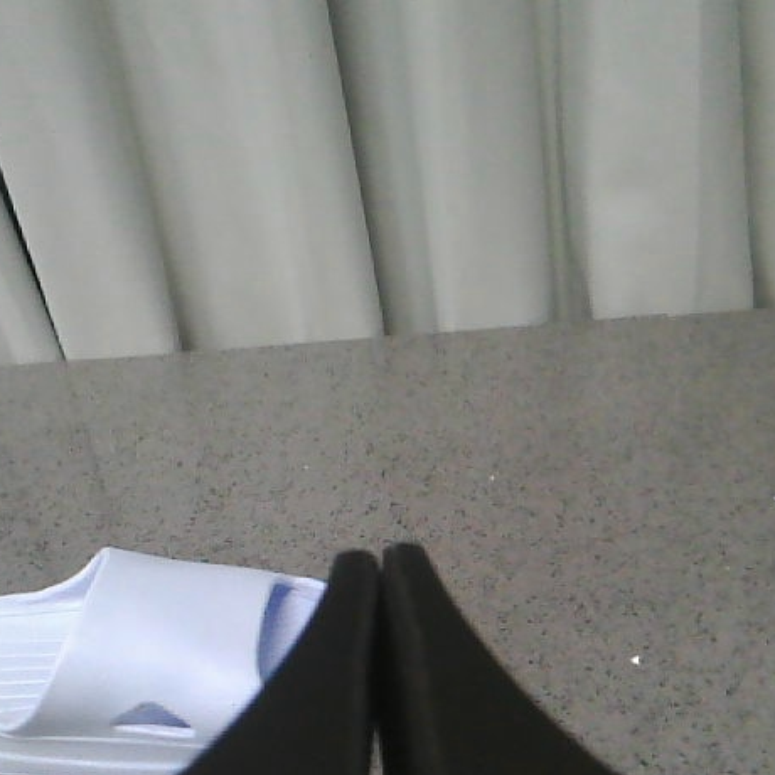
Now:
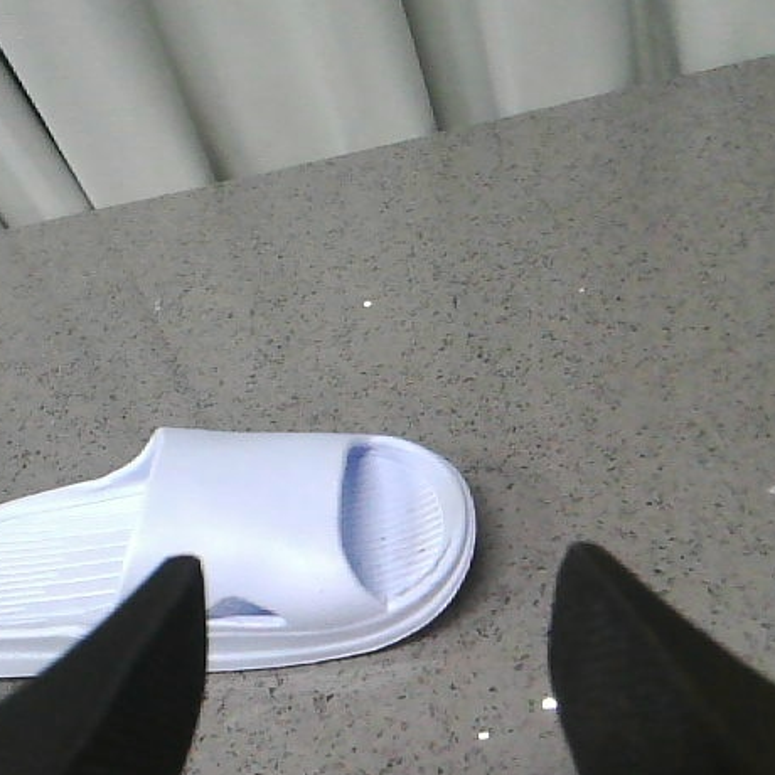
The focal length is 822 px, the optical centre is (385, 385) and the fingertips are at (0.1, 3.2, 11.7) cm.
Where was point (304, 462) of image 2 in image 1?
[232, 592]
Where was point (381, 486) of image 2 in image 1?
[299, 622]
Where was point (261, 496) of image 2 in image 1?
[191, 614]
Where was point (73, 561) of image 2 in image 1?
[0, 666]
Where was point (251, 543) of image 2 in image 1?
[176, 655]
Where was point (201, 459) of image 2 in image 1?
[139, 580]
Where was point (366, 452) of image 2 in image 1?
[288, 591]
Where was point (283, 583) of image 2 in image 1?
[200, 693]
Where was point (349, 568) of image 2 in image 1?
[262, 687]
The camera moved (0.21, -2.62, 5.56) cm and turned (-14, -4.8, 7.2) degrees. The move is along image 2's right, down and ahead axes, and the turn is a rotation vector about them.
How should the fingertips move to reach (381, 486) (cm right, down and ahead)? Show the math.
Match in image 1: (299, 622)
Lens distortion: small
Without the rotation = (299, 622) rotated by (14, 4.8, -7.2) degrees = (387, 419)
Disparity in y = 419 − 486 = -67 px
Pixels from centre = 419 − 385 = 34 px
Depth = (focal length × move down − pixels from centre × move ahead) ÷ disparity = (822 × (-2.62) − 34 × 5.56) ÷ (-67) = (-2153.64 − 189.04) ÷ (-67) = -2342.68 ÷ (-67) = 35.0 cm
Right of the camera = (x − centre x) × depth ÷ focal length = (381 − 385) × 35.0 ÷ 822 = -0.2 cm
Down from the camera = (y − centre y) × depth ÷ focal length = (486 − 385) × 35.0 ÷ 822 = 4.3 cm
Offset = (right, down, depth) − fingertips = (-0.2, 4.3, 35.0) − (0.1, 3.2, 11.7) = (-0.3, 1.1, 23.3) cm
Is that point where the fingertips would close? no
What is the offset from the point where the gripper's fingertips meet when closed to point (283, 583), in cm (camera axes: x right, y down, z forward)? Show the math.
Match in image 1: (200, 693)
Lens distortion: small
Without the rotation = (200, 693) rotated by (14, 4.8, -7.2) degrees = (305, 492)
Disparity in y = 492 − 583 = -91 px
Pixels from centre = 492 − 385 = 107 px
Depth = (focal length × move down − pixels from centre × move ahead) ÷ disparity = (822 × (-2.62) − 107 × 5.56) ÷ (-91) = (-2153.64 − 594.92) ÷ (-91) = -2748.56 ÷ (-91) = 30.2 cm
Right of the camera = (x − centre x) × depth ÷ focal length = (283 − 385) × 30.2 ÷ 822 = -3.7 cm
Down from the camera = (y − centre y) × depth ÷ focal length = (583 − 385) × 30.2 ÷ 822 = 7.3 cm
Offset = (right, down, depth) − fingertips = (-3.7, 7.3, 30.2) − (0.1, 3.2, 11.7) = (-3.8, 4.1, 18.5) cm
Is that point where the fingertips would close? no
